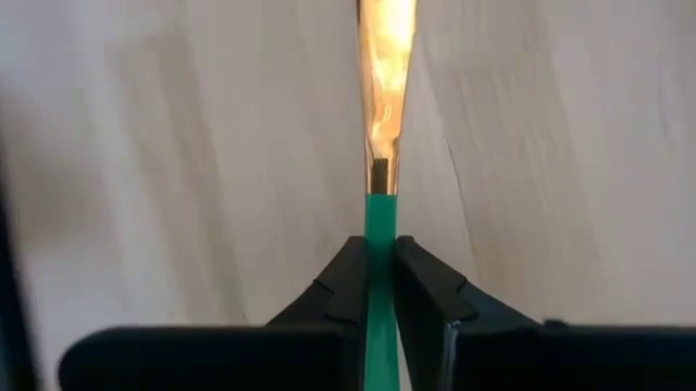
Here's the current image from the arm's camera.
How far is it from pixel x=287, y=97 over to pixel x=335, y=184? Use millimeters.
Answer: I'd say 40 millimeters.
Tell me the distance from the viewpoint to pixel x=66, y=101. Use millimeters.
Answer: It's about 147 millimeters away.
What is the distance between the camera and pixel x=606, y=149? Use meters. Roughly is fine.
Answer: It's roughly 0.13 meters from the lens.
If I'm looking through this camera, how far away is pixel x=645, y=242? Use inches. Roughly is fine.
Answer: 5 inches, roughly.
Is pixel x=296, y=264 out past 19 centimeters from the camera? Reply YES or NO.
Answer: NO.
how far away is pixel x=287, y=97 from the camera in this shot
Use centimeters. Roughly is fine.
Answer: 14 centimeters from the camera.
